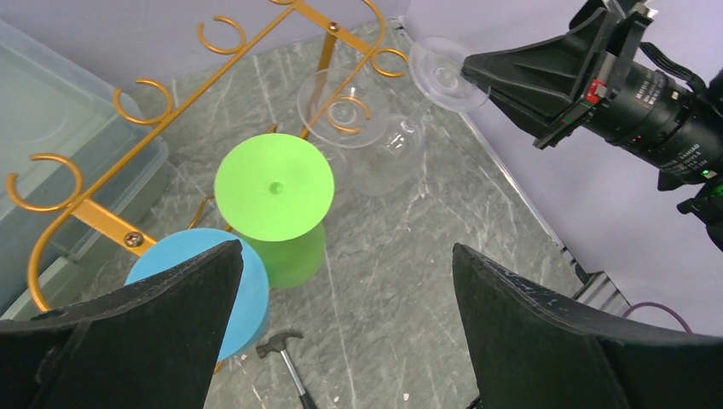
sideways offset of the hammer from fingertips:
11.3 centimeters to the left
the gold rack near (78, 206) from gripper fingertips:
16.9 centimeters
